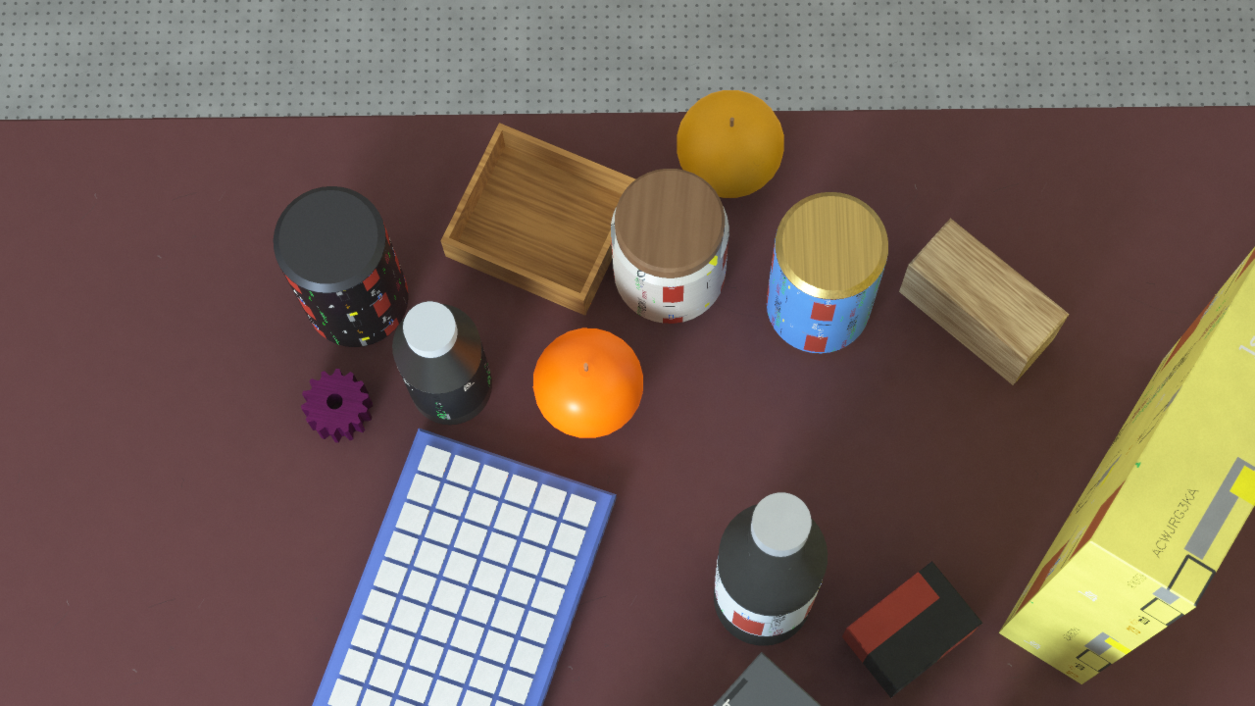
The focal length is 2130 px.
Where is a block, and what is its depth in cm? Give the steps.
Pixel: (981, 301)
Endpoints: (921, 251), (1043, 351)
Apparent size = √((1043 - 921)² + (351 - 251)²) = 158 px
Real size ≈ 9.5 cm
Distance from the camera = focal length × real size / apparent size = 2130 × 9.5 / 158 = 128.1 cm
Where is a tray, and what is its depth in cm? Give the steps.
Pixel: (537, 219)
Endpoints: (468, 187), (611, 247)
Apparent size = √((611 - 468)² + (247 - 187)²) = 155 px
Real size ≈ 10.1 cm
Distance from the camera = focal length × real size / apparent size = 2130 × 10.1 / 155 = 138.8 cm
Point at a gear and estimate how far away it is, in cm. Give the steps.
Pixel: (329, 397)
Endpoints: (320, 373), (353, 438)
Apparent size = √((353 - 320)² + (438 - 373)²) = 73 px
Real size ≈ 4.5 cm
Distance from the camera = focal length × real size / apparent size = 2130 × 4.5 / 73 = 131.3 cm
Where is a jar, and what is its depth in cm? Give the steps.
Pixel: (670, 245)
Endpoints: (612, 246), (727, 246)
Apparent size = 727 - 612 = 115 px
Real size ≈ 6.9 cm
Distance from the camera = focal length × real size / apparent size = 2130 × 6.9 / 115 = 127.8 cm
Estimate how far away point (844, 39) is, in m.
2.399
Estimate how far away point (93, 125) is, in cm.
139.9
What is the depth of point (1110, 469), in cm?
119.2
